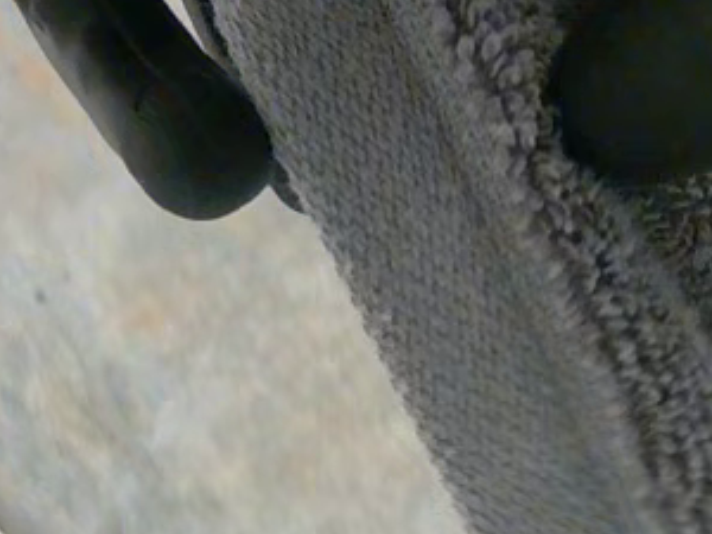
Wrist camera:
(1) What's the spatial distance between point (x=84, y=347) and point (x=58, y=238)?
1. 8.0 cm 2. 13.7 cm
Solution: 1
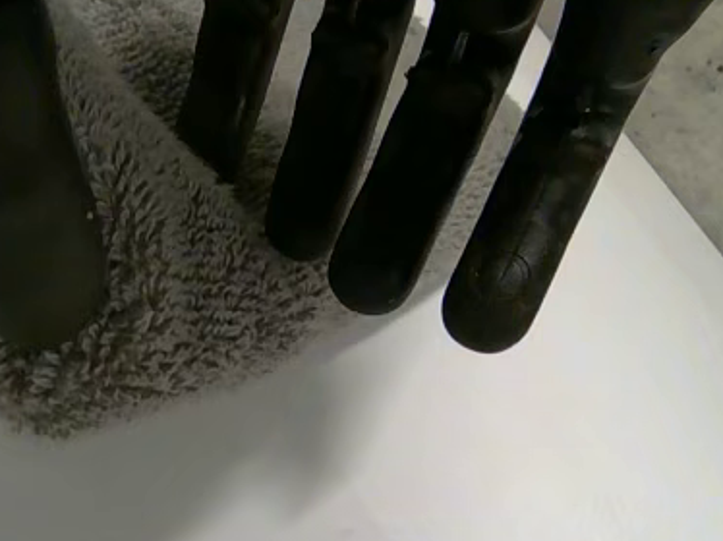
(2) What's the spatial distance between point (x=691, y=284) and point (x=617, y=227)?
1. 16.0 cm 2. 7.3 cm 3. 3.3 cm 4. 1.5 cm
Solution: 2
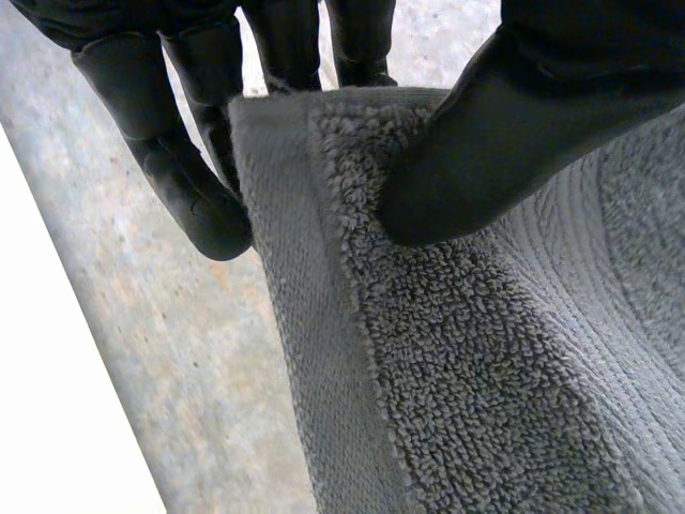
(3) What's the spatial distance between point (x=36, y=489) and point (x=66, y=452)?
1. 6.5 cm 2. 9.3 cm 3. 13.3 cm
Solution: 1
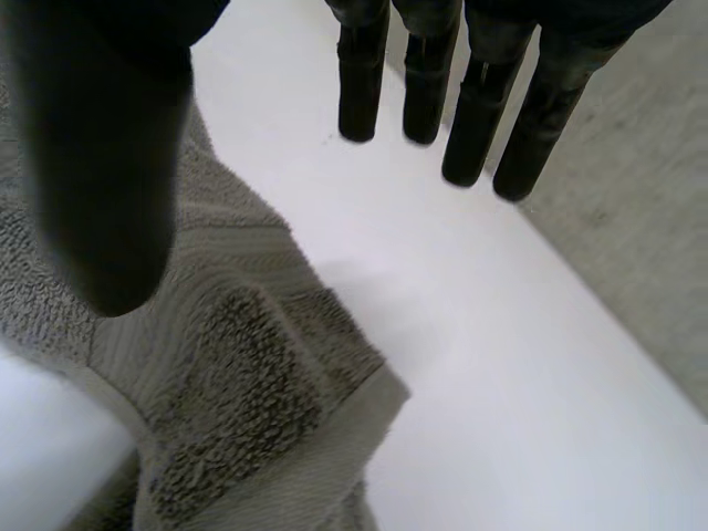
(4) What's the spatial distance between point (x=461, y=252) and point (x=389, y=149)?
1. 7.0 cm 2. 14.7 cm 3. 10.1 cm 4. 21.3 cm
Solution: 2
